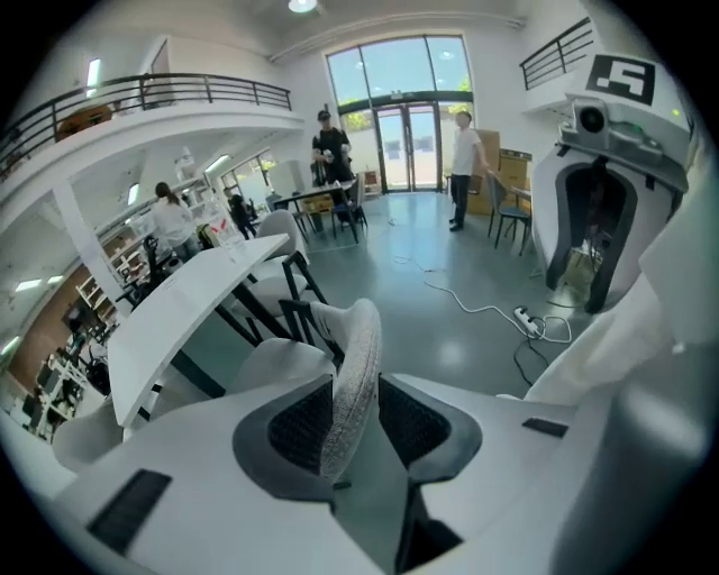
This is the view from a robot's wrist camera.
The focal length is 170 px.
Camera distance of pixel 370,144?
3.88 metres.
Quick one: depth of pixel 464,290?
1.25 metres.
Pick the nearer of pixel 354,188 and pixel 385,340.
Pixel 385,340.
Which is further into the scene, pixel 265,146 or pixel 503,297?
Pixel 265,146.
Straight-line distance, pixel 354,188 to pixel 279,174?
4.07 metres.
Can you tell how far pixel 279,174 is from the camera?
4.34 metres.
